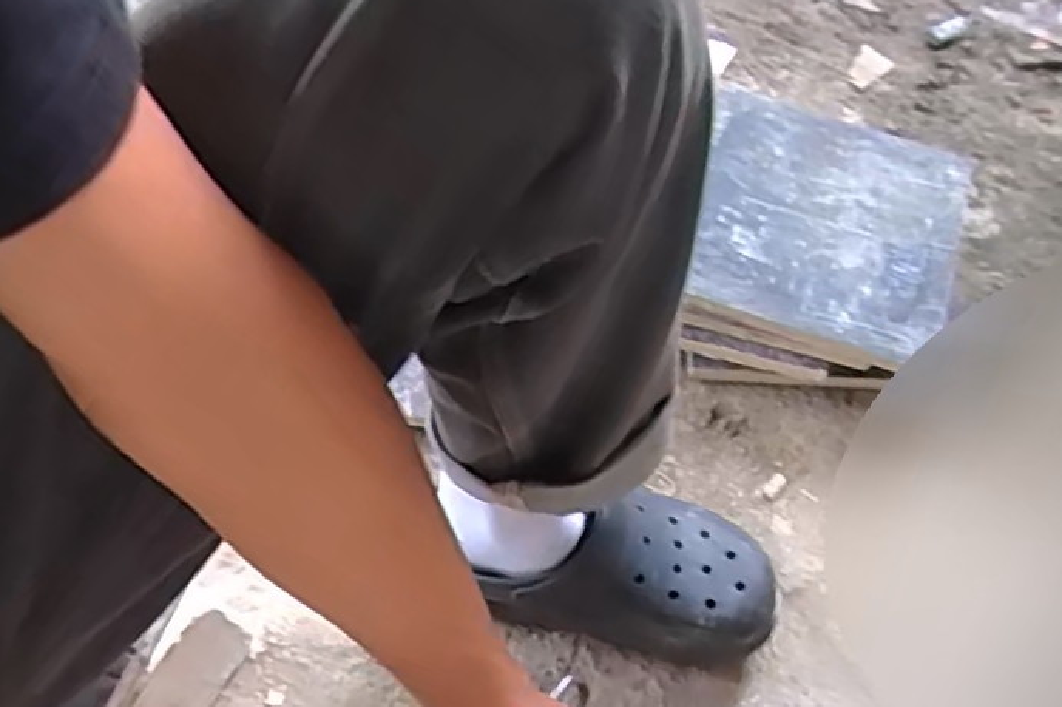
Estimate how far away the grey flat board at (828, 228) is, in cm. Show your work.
Opposite edges: (704, 193), (955, 272)
True size ≈ 23.1 cm
Apparent size = √((955 − 704)² + (272 − 193)²) = 263 px
Focal length ≈ 900 px
Distance from the camera = focal length × true size ÷ apparent size = 900 × 23.1 ÷ 263 = 79.0 cm
